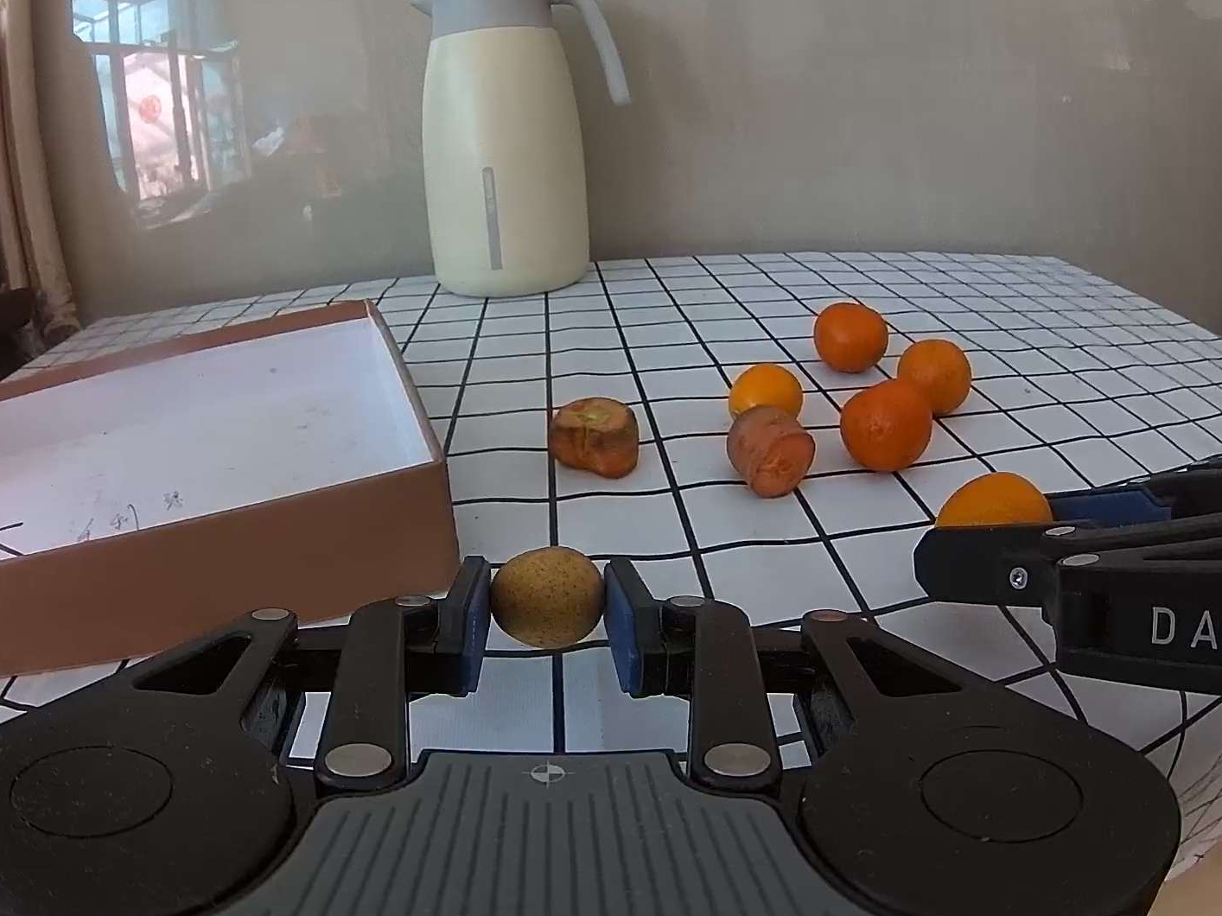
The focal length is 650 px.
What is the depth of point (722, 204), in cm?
60.4
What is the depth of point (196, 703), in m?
0.065
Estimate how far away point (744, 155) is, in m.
0.583
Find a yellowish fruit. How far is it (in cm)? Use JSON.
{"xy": [547, 597], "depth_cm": 13.6}
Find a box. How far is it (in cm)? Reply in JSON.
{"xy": [143, 427], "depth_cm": 32.3}
